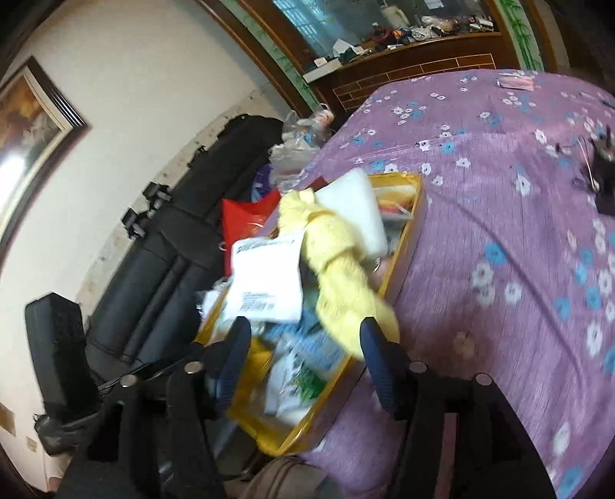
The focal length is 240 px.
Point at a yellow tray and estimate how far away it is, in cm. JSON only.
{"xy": [408, 230], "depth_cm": 19.1}
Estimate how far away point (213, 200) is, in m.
1.11
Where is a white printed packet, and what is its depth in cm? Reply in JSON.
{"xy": [265, 276], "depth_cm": 18.3}
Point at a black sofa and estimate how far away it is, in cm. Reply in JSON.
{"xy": [162, 261], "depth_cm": 94.6}
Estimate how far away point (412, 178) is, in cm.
23.1
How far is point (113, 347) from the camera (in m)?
0.79
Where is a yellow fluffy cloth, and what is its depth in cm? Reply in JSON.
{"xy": [338, 261], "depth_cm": 16.1}
